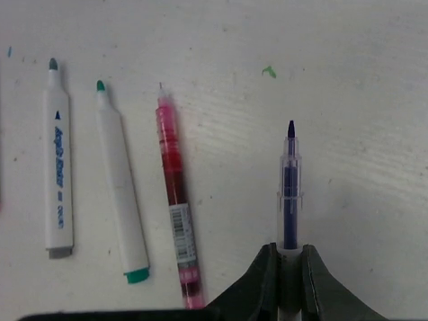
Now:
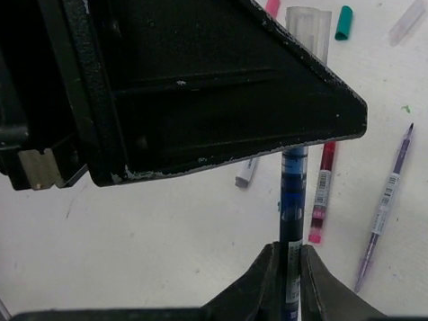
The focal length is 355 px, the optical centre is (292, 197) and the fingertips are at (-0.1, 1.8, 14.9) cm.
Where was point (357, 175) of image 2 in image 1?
[226, 196]
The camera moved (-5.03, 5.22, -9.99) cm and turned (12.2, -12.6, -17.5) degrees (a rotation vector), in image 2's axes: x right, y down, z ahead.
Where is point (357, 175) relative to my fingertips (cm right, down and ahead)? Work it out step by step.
Match in image 1: (226, 196)
Lens distortion: small
Without the rotation = (226, 196) rotated by (-12.2, 12.6, 17.5) degrees = (295, 263)
Parallax in y = 263 − 175 = 88 px
Pixels from centre = 263 − 197 = 66 px
Depth = (focal length × move down − pixels from centre × move ahead) ÷ parallax = (355 × 5.22 − 66 × (-9.99)) ÷ 88 = (1853.1 − (-659.34)) ÷ 88 = 2512.44 ÷ 88 = 28.6 cm
Right of the camera = (x − centre x) × depth ÷ focal length = (357 − 292) × 28.6 ÷ 355 = 5.2 cm
Down from the camera = (y − centre y) × depth ÷ focal length = (175 − 197) × 28.6 ÷ 355 = -1.8 cm
Offset = (right, down, depth) − fingertips = (5.2, -1.8, 28.6) − (-0.1, 1.8, 14.9) = (5.3, -3.6, 13.7) cm
Between the fingers? no
